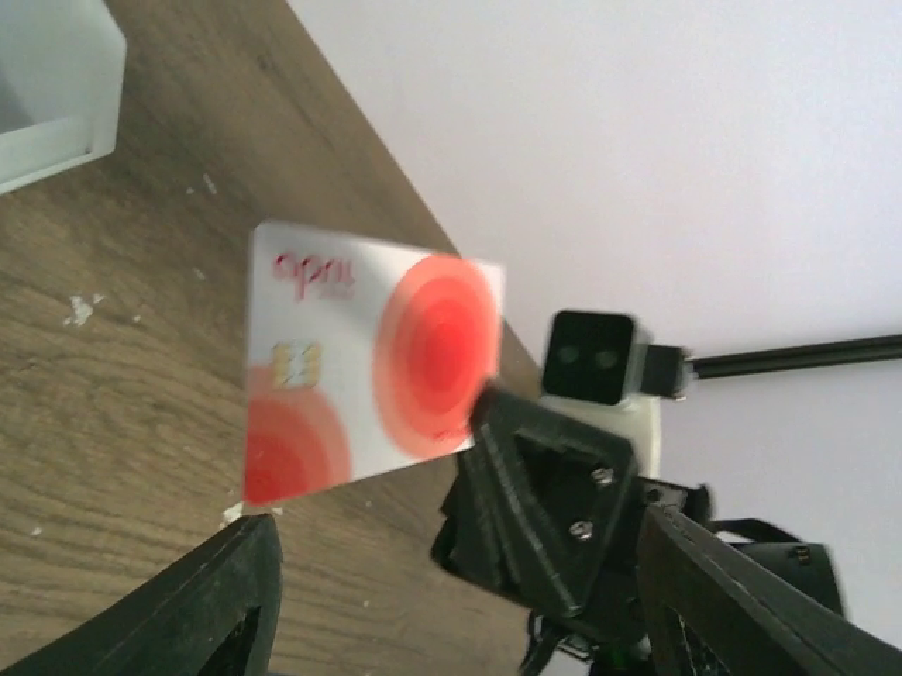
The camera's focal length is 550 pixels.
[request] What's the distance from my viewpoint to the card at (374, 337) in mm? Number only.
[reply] 126
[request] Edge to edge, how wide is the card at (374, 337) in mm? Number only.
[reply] 53
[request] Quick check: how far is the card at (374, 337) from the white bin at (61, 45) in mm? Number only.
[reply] 262
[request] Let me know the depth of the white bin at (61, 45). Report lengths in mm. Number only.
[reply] 263
